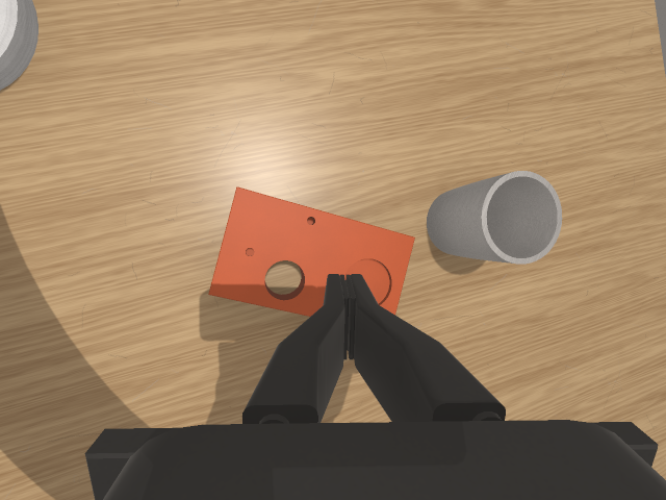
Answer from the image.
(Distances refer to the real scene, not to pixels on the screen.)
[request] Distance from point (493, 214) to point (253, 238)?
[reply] Around 6.7 in
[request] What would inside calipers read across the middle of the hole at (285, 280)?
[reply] Around 1.0 in
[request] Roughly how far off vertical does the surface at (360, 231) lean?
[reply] Around 90°
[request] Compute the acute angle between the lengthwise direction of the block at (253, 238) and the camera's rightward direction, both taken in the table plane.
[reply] Around 15°
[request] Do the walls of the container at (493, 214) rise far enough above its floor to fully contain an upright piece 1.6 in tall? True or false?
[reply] True
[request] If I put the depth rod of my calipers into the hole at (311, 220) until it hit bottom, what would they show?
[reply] Around 0.4 in
